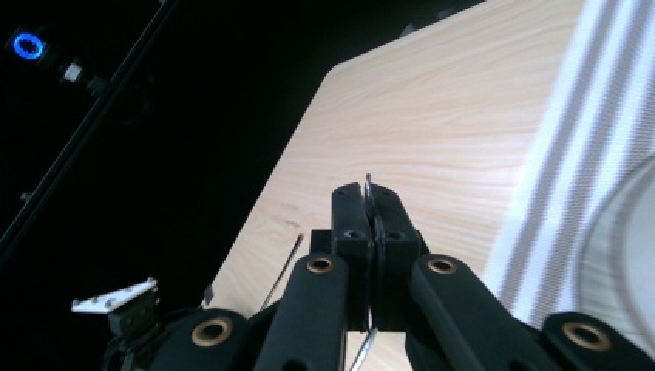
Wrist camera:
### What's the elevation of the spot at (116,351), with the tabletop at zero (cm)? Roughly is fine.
About 13 cm.

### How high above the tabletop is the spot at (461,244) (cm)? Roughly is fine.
About 0 cm.

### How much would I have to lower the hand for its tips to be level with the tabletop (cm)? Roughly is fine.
About 16 cm.

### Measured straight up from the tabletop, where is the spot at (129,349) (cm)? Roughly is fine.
About 12 cm.

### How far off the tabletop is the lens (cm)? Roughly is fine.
About 23 cm.

